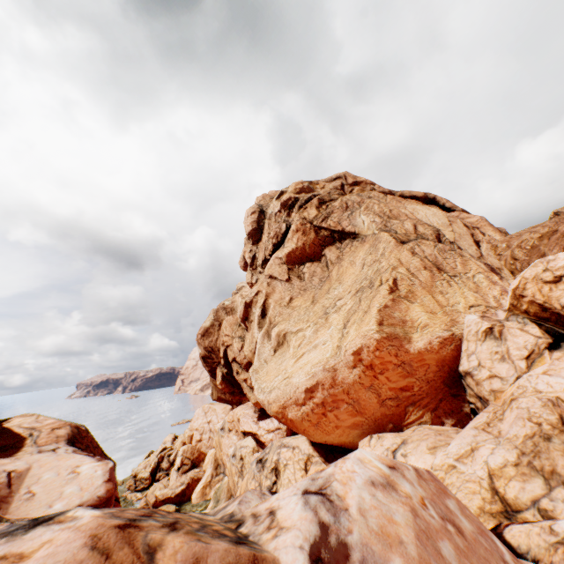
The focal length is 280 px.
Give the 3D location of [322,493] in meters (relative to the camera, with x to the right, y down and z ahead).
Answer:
(0.65, 3.43, 4.58)

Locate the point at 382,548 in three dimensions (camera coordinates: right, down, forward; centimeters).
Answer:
(136, 360, 380)

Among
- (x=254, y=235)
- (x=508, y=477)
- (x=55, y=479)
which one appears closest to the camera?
(x=508, y=477)

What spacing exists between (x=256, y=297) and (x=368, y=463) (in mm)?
17096

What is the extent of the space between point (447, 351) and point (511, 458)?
23.2 ft

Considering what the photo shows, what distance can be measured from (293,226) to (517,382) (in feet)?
57.9

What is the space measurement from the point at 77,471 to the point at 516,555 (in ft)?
72.5

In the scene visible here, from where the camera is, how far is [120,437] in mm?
79875

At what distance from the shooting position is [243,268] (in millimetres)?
35281

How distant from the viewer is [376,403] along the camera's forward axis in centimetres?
1466

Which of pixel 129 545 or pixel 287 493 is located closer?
pixel 129 545

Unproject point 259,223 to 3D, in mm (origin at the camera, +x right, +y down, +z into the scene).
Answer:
(-2209, -5760, 27719)

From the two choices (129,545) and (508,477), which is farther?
(508,477)

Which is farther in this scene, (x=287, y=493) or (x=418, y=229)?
(x=418, y=229)

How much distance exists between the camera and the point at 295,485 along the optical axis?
16.6ft

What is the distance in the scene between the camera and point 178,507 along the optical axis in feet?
120

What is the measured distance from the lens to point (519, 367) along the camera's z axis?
1188 cm

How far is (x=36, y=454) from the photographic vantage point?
62.1 ft

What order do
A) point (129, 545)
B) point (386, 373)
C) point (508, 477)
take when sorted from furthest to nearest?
1. point (386, 373)
2. point (508, 477)
3. point (129, 545)

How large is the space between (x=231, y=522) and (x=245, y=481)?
55.3 ft

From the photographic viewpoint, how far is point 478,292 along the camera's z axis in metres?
16.9

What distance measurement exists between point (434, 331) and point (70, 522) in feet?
52.3

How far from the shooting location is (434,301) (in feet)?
54.0
